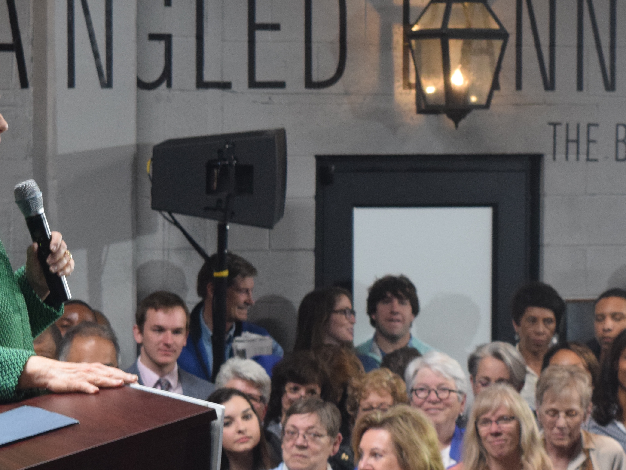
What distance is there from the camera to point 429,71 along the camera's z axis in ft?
45.8

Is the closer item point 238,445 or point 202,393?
point 238,445

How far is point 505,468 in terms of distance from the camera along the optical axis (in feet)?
26.5

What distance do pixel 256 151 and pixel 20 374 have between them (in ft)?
25.2

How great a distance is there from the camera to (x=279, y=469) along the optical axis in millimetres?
8306

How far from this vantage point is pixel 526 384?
36.9 feet

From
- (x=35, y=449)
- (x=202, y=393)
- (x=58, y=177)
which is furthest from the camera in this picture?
(x=58, y=177)

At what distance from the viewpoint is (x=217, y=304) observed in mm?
11290

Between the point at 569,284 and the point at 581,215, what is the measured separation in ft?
1.12

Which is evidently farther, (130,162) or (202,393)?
(130,162)

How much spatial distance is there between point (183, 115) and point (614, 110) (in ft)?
7.51

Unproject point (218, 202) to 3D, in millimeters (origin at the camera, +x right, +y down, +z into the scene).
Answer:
(-346, -117, 11068)

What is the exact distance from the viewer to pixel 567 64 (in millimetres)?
14492

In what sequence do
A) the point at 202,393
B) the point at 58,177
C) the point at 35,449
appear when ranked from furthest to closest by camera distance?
the point at 58,177 → the point at 202,393 → the point at 35,449

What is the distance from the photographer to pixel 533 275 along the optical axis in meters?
14.4

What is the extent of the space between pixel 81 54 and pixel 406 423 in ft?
19.8

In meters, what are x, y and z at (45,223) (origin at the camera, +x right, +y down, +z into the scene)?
(-0.30, -0.01, 3.45)

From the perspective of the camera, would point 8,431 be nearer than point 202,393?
Yes

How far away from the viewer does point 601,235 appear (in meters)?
14.6

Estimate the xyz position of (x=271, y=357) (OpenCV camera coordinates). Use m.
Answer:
(-0.17, 0.50, 12.49)

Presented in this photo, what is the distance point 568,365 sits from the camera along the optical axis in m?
9.06

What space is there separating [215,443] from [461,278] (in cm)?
1150

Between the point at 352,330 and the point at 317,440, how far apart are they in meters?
4.42
